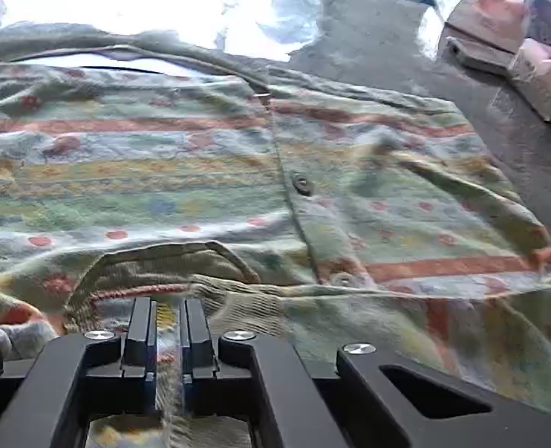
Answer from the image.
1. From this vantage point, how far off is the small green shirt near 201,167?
29.1 centimetres
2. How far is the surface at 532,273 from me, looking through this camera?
31.1 centimetres
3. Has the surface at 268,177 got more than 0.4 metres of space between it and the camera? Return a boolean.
false
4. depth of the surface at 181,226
25.4 centimetres
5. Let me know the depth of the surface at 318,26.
49.1 centimetres
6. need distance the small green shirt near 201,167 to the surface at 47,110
9.2 centimetres
